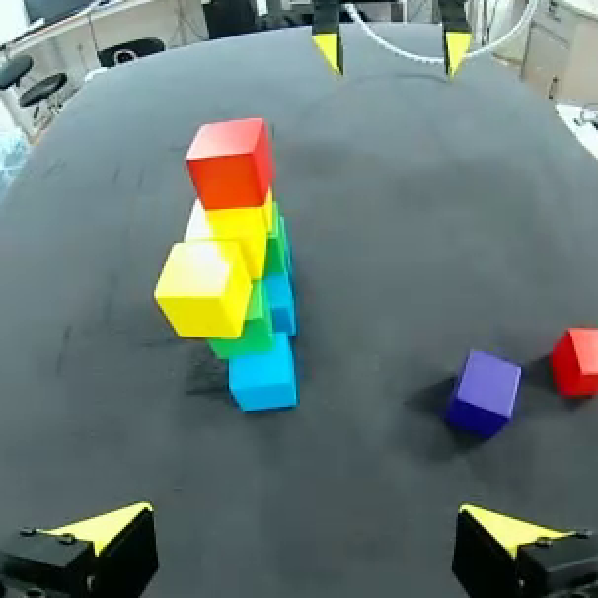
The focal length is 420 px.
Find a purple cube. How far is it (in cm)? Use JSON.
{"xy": [478, 409], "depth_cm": 18.8}
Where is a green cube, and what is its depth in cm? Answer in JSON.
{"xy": [255, 340], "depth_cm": 19.9}
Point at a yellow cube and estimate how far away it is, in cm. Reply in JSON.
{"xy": [202, 287], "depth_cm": 15.7}
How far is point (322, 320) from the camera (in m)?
0.253
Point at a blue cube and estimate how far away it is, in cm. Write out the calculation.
Location: (259, 379)
Edge pixels: (230, 378), (293, 369)
Apparent size = √((293 − 230)² + (378 − 369)²) = 64 px
Physical size ≈ 3.1 cm
Distance = focal length × physical size ÷ apparent size = 420 × 3.1 ÷ 64 = 20.3 cm
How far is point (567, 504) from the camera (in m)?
0.182
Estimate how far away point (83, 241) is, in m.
0.317
